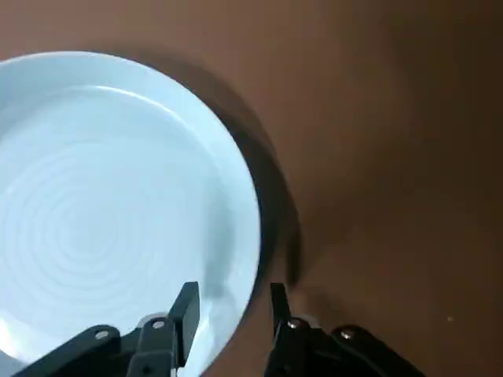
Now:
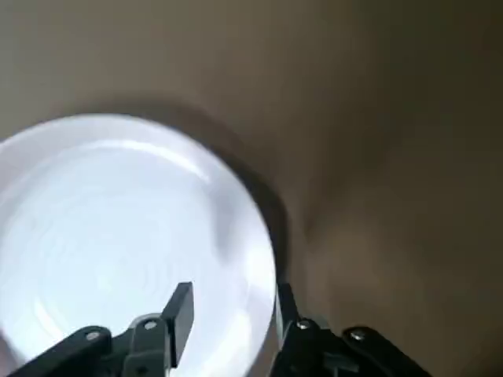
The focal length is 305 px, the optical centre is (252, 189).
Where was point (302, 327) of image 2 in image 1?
on the gripper
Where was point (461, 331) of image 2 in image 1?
out of view
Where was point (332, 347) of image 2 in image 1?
on the gripper
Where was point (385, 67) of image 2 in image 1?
out of view
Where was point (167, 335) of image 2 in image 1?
on the gripper
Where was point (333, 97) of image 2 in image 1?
out of view
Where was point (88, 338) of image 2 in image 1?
on the gripper
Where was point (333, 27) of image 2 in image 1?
out of view
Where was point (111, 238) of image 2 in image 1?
out of view
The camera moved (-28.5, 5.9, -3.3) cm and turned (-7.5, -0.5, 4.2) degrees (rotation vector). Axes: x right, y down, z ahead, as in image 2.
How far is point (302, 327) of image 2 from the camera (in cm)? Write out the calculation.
Match in image 1: it moves with the camera, so can't triangulate
Depth by eye: about 10.4 cm
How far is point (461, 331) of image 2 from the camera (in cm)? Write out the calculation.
Match in image 1: out of view, so can't triangulate
Depth by eye: about 20.6 cm
